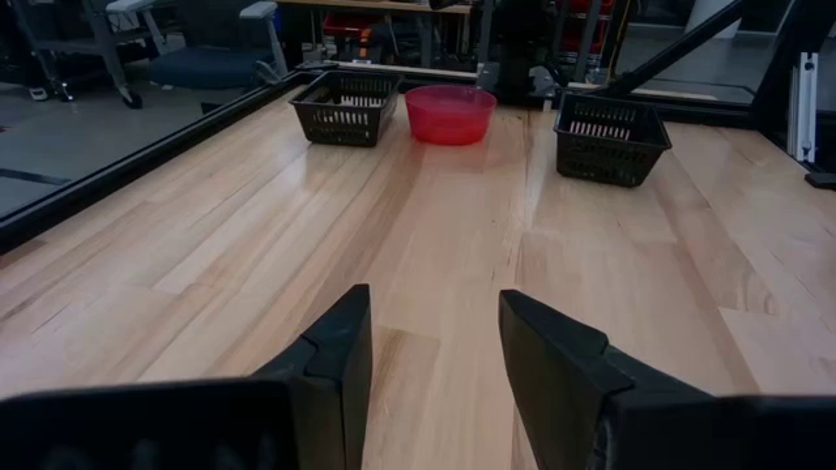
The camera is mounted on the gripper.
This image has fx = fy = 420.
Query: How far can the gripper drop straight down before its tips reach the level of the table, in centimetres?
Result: 12.6
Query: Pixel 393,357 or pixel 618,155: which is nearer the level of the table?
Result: pixel 393,357
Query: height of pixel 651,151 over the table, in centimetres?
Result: 4.6
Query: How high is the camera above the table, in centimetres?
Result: 20.3
